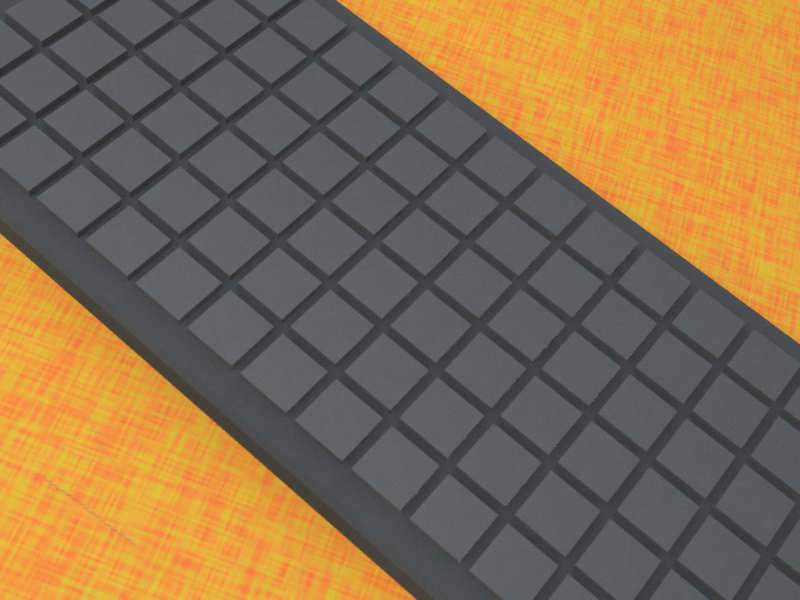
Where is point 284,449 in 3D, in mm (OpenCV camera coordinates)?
(-29, 38, 277)

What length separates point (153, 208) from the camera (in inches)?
11.90

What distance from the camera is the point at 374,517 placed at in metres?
0.272

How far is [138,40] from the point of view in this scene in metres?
0.331

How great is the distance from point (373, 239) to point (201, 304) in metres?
0.053

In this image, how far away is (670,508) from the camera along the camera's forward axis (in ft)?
0.925

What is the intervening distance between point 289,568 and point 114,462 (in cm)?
5.3

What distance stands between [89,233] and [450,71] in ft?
0.443

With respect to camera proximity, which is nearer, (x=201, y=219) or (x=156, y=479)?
(x=156, y=479)

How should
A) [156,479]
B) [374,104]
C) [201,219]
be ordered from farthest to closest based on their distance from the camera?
[374,104]
[201,219]
[156,479]

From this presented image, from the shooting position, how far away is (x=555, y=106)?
36.6 centimetres

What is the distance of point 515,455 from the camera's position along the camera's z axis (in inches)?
11.12

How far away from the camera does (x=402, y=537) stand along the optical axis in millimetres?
270

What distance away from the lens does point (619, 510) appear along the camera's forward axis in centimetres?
27.9

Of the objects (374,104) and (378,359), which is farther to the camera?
(374,104)

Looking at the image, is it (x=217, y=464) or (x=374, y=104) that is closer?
(x=217, y=464)

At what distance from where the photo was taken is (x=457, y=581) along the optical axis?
267 millimetres

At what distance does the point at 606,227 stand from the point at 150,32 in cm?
14.9

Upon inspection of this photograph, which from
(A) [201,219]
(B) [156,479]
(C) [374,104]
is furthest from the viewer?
(C) [374,104]

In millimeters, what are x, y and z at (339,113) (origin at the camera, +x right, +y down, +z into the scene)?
(-18, -56, 333)

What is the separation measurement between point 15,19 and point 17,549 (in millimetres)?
158

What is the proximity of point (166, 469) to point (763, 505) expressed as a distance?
156 mm

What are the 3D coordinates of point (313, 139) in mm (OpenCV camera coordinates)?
(-25, -47, 322)
